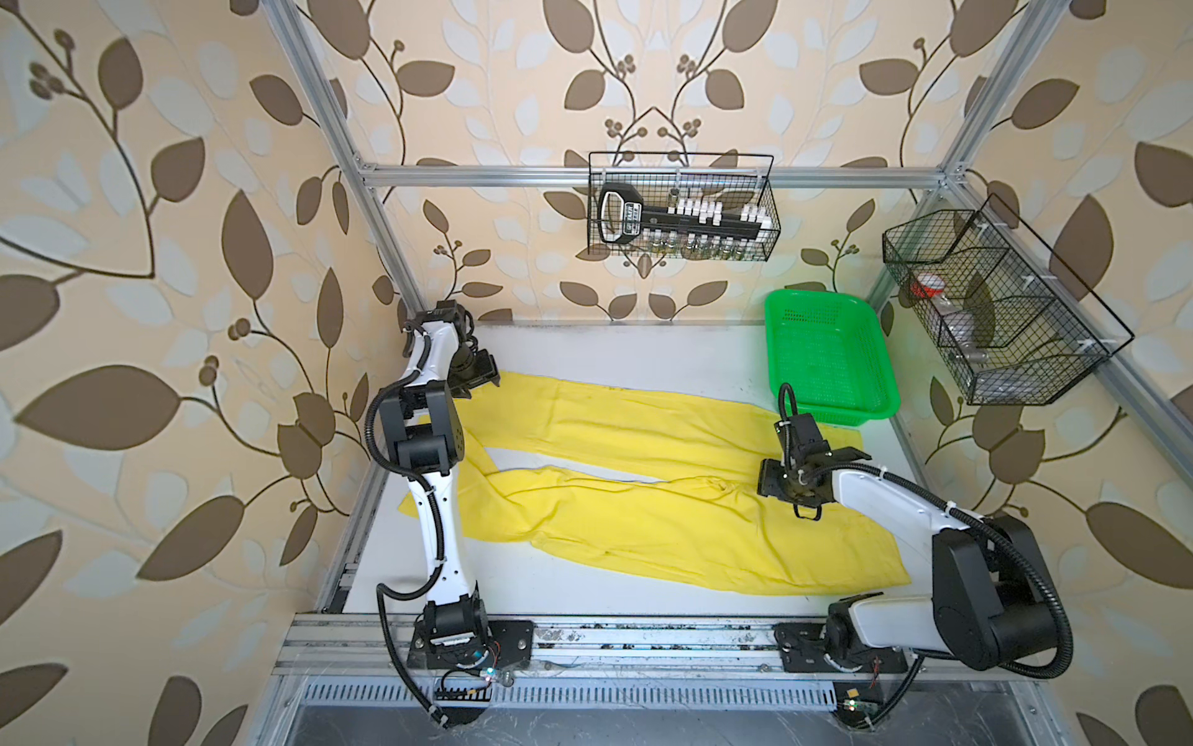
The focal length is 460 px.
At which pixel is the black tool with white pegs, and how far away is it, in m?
(623, 217), 0.861 m
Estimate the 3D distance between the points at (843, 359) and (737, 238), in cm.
49.3
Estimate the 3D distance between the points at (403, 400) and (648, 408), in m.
0.549
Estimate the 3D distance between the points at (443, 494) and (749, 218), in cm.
69.7
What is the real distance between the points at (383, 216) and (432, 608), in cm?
81.2
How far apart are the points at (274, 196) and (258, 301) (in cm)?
17.8
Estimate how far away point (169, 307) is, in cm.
56.4
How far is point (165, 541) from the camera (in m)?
0.559
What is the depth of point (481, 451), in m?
0.989
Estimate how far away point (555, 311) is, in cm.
123.7
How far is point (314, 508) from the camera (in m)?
0.838
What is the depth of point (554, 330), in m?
1.224
